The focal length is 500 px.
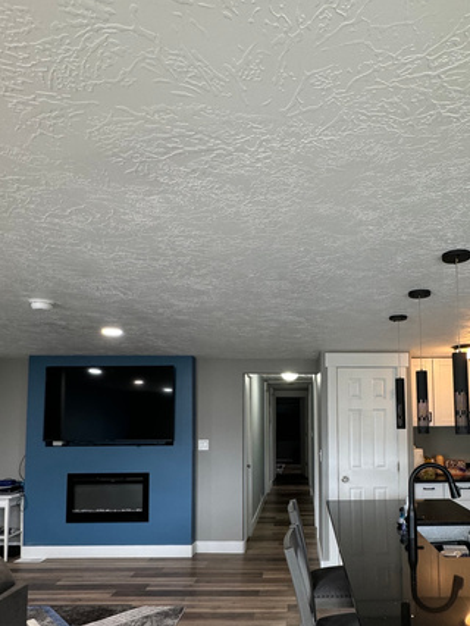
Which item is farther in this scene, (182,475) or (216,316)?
(182,475)

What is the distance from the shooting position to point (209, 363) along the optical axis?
598 centimetres

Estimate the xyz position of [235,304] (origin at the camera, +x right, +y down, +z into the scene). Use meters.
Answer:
(0.02, -0.03, 3.30)

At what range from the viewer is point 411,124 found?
1.26 metres

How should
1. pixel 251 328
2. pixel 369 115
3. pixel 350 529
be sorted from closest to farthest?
pixel 369 115
pixel 350 529
pixel 251 328

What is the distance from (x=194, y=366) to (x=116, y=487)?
1602 millimetres

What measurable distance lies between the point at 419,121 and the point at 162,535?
17.3ft

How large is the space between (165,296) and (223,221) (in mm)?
1259

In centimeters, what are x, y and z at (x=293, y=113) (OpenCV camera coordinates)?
(15, -46, 126)

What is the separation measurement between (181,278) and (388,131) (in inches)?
63.8

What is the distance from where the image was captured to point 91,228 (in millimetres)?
2092

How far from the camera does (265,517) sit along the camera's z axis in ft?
24.7

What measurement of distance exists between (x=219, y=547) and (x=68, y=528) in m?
1.68

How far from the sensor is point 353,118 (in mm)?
1255

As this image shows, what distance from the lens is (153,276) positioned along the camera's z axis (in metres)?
2.74

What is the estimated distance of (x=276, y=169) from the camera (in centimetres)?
153

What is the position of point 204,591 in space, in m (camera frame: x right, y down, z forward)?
(-0.27, 2.51, 4.27)

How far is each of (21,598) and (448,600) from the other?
1897 mm

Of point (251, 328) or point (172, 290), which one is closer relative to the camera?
point (172, 290)

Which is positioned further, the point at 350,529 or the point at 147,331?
the point at 147,331

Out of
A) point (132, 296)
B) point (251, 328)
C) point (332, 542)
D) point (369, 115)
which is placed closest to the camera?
point (369, 115)

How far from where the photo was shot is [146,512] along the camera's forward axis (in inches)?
218

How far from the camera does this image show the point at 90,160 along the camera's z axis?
1.56 meters
